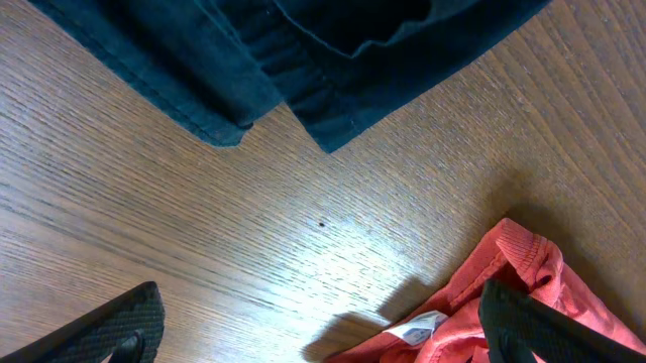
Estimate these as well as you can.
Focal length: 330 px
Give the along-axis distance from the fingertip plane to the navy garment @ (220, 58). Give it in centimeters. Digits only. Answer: 2.5
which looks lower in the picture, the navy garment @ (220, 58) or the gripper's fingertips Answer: the gripper's fingertips
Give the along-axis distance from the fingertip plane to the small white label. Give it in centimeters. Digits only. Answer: 7.1
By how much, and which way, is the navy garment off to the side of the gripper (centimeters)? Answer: left by 2.8
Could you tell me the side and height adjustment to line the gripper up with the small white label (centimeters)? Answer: right by 5.7, down by 10.1
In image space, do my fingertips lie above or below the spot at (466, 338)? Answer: above
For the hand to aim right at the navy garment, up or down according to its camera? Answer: up
